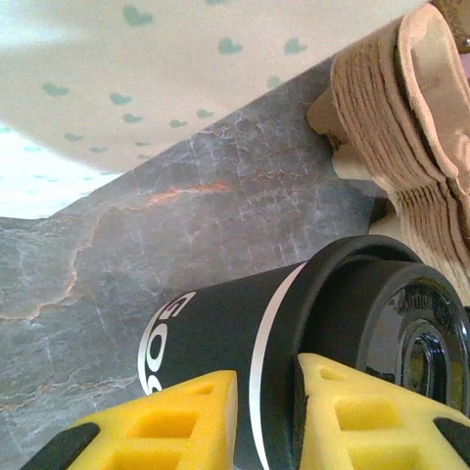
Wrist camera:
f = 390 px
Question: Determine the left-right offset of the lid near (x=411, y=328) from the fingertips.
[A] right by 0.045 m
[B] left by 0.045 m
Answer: [A]

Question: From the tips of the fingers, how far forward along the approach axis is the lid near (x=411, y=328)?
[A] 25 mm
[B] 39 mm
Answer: [A]

